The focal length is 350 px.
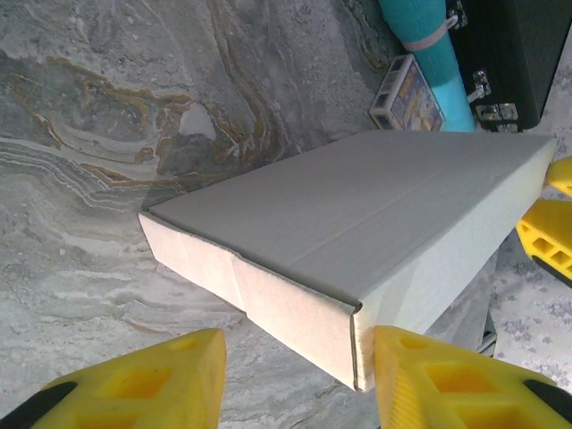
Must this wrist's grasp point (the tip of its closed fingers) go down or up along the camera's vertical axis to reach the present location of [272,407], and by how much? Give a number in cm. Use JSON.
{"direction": "down", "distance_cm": 11.1}

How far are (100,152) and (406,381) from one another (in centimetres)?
15.4

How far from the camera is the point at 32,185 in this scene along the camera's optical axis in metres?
0.142

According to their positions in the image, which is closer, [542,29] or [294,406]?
[294,406]

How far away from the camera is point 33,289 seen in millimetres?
148

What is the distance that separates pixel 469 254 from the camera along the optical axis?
0.135m

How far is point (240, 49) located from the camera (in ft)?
0.649

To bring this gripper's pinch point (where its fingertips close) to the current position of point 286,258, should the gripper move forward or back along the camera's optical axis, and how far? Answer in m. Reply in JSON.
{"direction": "forward", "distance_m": 0.018}

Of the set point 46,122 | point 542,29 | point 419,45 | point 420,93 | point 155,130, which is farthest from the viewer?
point 542,29

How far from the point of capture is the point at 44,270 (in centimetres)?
14.9

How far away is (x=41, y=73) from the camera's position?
0.138 meters

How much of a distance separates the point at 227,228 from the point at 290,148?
11.2cm

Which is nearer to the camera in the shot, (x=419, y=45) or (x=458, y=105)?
(x=419, y=45)

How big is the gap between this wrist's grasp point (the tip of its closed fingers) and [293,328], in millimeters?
14

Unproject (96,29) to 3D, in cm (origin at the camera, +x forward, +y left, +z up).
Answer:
(14.8, 8.3, 8.0)

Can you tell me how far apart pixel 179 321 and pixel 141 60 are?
138mm

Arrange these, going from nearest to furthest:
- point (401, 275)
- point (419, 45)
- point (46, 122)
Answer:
point (401, 275) < point (46, 122) < point (419, 45)

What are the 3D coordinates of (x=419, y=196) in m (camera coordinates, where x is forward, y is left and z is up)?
(0.143, -0.053, 0.008)

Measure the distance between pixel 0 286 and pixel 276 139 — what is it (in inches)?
6.23

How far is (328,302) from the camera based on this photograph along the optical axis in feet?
0.300

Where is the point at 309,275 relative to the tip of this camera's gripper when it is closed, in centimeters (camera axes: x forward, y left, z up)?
(0.8, -0.4, 1.8)

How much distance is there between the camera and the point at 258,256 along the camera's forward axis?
0.115m

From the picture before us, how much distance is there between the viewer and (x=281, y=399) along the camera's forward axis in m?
0.270

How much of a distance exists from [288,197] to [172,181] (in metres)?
0.065

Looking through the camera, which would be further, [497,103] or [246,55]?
[497,103]

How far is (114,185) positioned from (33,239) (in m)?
0.040

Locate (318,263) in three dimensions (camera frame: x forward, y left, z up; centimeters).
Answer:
(10.6, -0.9, -1.5)
